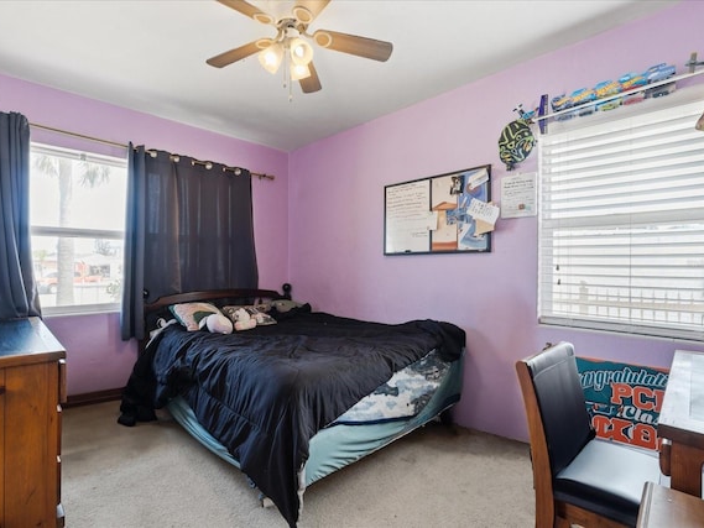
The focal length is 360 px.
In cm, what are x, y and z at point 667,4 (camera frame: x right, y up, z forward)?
(157, 130, 187)

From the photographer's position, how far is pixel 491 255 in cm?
250

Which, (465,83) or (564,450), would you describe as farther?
(465,83)

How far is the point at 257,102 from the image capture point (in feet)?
9.42

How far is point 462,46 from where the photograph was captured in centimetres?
218

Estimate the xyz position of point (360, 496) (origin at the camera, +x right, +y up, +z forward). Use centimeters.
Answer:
(4, -115, 180)

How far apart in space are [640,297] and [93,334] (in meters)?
3.70

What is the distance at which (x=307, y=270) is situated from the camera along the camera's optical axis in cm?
388

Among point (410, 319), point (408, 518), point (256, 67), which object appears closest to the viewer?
point (408, 518)

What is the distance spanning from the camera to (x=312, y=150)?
3833 mm

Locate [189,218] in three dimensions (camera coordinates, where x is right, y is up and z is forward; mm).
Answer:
(-1480, 417, 3229)

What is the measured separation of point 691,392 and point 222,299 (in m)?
3.21

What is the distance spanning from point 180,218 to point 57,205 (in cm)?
88

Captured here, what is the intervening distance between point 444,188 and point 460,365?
4.24 feet

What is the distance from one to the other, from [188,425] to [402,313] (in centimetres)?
175

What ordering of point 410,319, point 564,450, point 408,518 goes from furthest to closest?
1. point 410,319
2. point 408,518
3. point 564,450

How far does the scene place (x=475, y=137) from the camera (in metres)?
2.58

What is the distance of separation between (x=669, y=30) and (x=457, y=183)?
1287mm

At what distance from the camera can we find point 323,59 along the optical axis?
7.52 ft

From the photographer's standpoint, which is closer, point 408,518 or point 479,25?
point 408,518

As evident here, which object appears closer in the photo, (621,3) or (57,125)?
(621,3)

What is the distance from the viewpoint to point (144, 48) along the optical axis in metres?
2.16

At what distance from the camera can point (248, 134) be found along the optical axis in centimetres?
357
